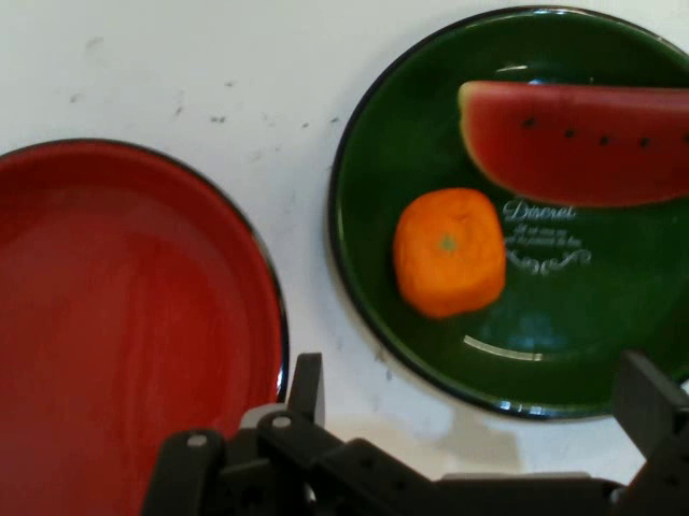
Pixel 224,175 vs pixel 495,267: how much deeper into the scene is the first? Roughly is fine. 76mm
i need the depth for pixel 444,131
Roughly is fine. 385mm
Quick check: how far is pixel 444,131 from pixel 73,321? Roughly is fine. 240mm
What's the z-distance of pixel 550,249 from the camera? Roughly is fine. 363mm
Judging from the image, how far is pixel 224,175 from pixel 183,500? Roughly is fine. 309mm
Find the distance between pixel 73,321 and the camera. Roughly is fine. 374mm
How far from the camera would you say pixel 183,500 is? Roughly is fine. 100mm
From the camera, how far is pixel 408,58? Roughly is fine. 369mm
